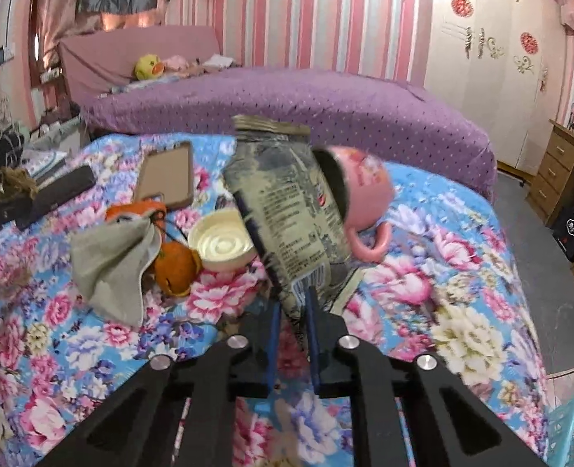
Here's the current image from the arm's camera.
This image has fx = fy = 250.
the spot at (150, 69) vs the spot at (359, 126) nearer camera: spot at (359, 126)
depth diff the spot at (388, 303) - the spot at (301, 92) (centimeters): -70.2
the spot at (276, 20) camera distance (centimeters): 203.1
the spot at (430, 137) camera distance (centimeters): 72.2
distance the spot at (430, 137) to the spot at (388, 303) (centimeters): 78.8
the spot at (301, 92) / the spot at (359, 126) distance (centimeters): 27.6
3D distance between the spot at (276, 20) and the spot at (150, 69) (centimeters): 156.7
